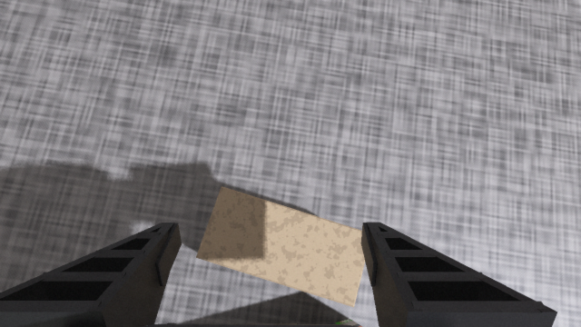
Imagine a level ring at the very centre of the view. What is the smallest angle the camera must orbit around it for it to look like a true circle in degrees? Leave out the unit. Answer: 15
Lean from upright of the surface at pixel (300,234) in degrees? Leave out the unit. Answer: 90
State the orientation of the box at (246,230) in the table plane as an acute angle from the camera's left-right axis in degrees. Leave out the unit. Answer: 17
